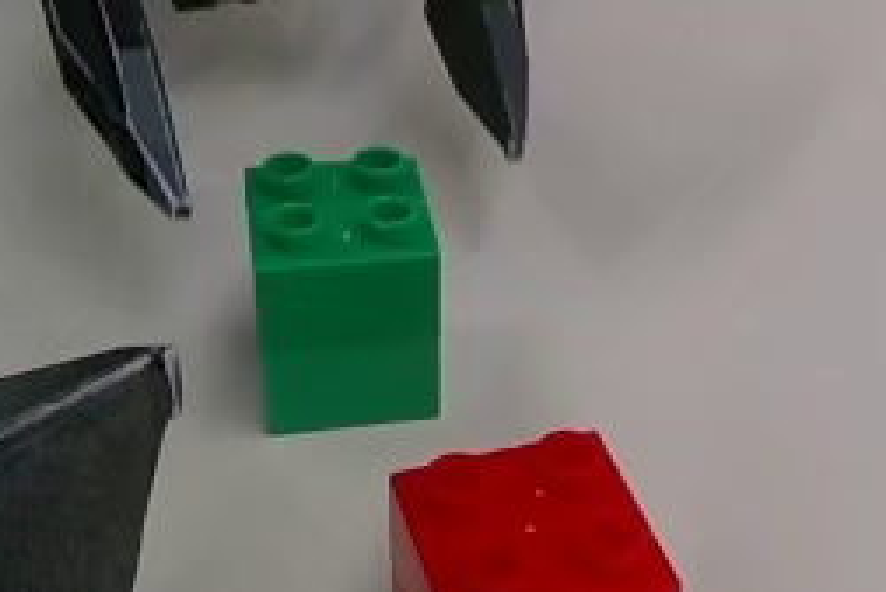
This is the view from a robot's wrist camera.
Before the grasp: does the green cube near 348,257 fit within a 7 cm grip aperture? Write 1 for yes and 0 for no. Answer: 1
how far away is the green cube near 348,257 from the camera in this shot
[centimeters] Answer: Around 22.8 cm.
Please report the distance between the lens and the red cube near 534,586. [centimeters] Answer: 17.7 cm from the camera.
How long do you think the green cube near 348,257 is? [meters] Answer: Around 0.047 m long.
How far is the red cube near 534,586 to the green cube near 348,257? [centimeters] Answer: approx 7.4 cm
